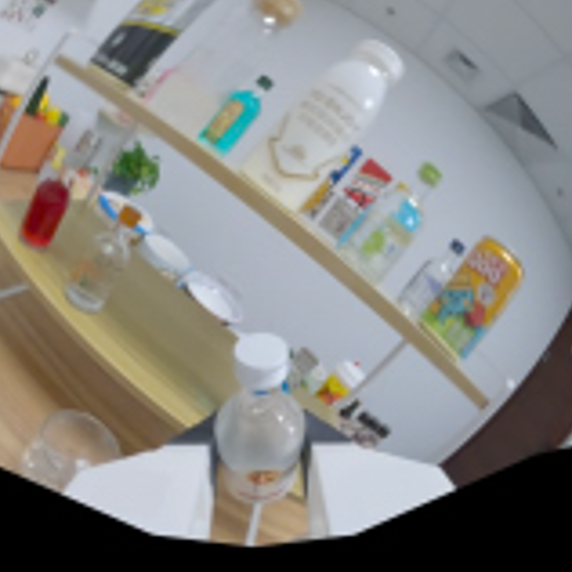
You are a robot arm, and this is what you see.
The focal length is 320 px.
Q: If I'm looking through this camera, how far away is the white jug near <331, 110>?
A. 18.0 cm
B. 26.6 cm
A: A
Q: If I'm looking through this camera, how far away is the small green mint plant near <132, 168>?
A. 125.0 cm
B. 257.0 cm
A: A
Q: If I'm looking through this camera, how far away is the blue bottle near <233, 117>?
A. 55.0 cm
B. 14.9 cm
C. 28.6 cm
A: C
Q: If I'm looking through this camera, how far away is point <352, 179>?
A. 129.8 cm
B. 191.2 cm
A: B
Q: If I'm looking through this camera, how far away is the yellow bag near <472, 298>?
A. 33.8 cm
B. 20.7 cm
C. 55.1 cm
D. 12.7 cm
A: B
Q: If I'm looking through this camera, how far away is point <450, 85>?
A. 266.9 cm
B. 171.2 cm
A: B
